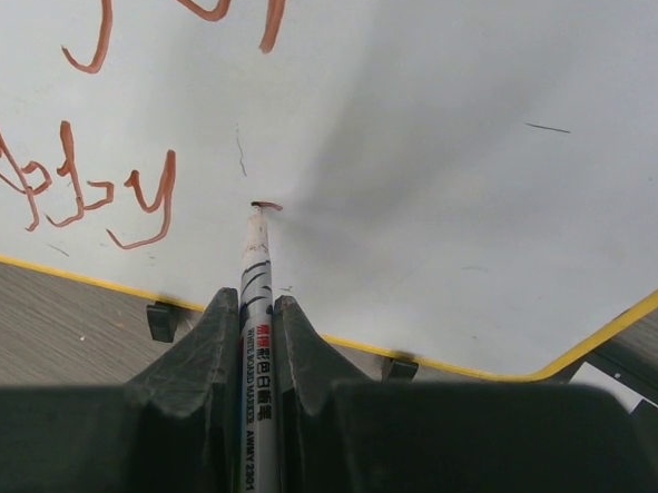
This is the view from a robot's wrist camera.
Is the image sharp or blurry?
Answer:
Mostly sharp, slightly soft
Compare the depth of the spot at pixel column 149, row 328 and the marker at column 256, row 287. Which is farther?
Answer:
The spot at pixel column 149, row 328.
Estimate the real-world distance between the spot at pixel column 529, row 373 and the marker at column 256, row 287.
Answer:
~17.9 centimetres.
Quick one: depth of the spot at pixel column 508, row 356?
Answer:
~25.0 centimetres.
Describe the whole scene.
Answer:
A dark two-fingered gripper holds a white marker against a white board with a yellow edge. Reddish-brown handwriting is on the left of the board, and a few short dark marks are scattered over it. The board lies over a grey-brown surface, with small black pieces along its lower edge.
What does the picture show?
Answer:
A gripper holds a marker with its tip against a white board that has reddish-brown handwriting on it.
